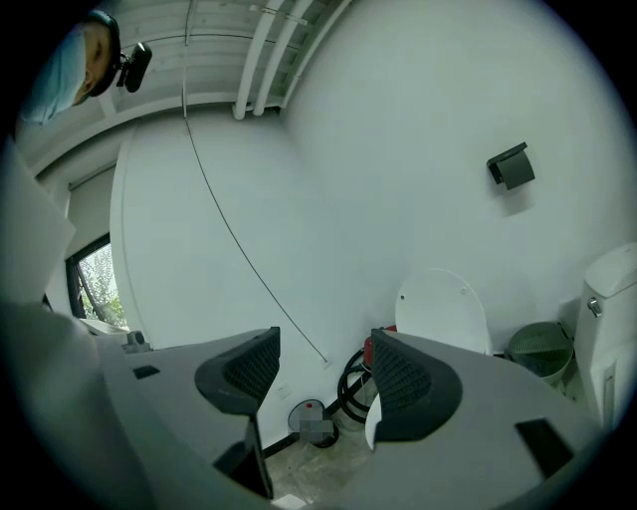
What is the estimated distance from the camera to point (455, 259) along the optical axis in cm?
63.5

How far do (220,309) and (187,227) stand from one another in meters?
0.511

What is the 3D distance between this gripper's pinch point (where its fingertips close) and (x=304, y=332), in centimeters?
90.1

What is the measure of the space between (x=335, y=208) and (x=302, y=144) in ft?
2.348

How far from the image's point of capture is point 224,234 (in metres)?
0.807

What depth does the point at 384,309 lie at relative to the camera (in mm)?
1143

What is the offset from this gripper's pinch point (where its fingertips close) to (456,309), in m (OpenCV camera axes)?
(0.488, 0.139, 0.312)

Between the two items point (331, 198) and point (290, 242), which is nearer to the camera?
point (290, 242)

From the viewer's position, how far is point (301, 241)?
3.453 ft

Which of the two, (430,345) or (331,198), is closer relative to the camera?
(430,345)

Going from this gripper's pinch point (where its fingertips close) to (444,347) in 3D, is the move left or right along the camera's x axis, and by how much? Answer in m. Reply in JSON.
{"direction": "right", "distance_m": 0.068}

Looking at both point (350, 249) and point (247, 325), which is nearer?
point (247, 325)

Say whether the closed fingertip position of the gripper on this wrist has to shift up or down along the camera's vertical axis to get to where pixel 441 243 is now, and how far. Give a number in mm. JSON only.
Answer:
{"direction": "up", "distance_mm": 117}

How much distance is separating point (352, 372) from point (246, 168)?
166.4 cm

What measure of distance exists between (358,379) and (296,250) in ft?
3.420

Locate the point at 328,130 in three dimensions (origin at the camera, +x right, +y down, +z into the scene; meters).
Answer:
(0.053, -0.940, 0.951)

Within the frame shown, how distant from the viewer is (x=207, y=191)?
31.65 inches

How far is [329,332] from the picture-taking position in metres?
0.978

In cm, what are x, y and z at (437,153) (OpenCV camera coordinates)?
(54.9, -48.4, 53.3)

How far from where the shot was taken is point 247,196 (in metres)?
0.934

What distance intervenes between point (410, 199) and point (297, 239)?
0.753 metres

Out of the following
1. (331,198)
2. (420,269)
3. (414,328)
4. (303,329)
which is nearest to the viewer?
(414,328)

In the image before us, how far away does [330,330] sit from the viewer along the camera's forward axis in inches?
38.71

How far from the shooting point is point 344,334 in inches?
40.52

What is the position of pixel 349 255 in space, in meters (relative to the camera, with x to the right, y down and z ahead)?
(0.232, -0.001, 1.241)

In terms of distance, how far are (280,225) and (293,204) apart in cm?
21.4

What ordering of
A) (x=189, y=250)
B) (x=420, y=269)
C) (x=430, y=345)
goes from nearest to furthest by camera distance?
(x=430, y=345) → (x=189, y=250) → (x=420, y=269)
